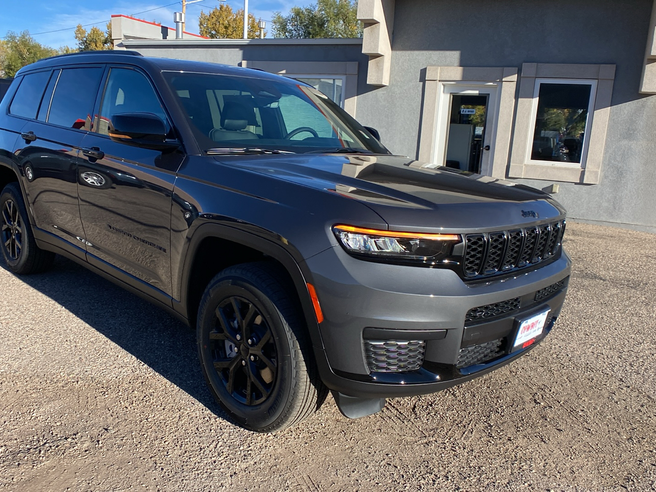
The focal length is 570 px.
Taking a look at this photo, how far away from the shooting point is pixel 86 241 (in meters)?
3.92

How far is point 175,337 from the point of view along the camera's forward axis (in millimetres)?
3959

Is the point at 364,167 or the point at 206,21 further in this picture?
the point at 206,21

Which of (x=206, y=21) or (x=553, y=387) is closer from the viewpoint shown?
(x=553, y=387)

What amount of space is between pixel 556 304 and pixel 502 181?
81cm

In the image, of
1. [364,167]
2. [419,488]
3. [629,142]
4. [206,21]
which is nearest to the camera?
[419,488]

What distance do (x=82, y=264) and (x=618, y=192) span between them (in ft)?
28.9

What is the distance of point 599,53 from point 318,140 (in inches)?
305

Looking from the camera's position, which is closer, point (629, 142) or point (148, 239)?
point (148, 239)

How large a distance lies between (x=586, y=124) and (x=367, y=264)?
29.0 feet

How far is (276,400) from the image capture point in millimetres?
2614

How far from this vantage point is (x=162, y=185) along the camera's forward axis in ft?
10.3

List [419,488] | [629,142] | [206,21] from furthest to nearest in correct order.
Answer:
[206,21] → [629,142] → [419,488]

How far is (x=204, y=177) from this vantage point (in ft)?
9.53

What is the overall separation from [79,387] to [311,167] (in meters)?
1.81

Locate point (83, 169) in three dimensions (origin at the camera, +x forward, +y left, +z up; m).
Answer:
(3.78, 1.62, 0.50)

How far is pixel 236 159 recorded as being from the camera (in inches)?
118

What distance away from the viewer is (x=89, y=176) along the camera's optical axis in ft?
12.2

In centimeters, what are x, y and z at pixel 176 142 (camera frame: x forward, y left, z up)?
(309, 82, 56)

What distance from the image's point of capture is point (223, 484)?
2478mm

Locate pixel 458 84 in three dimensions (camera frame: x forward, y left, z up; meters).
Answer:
(10.44, -2.39, 2.96)

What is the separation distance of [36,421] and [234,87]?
7.22ft

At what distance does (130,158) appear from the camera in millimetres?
3372
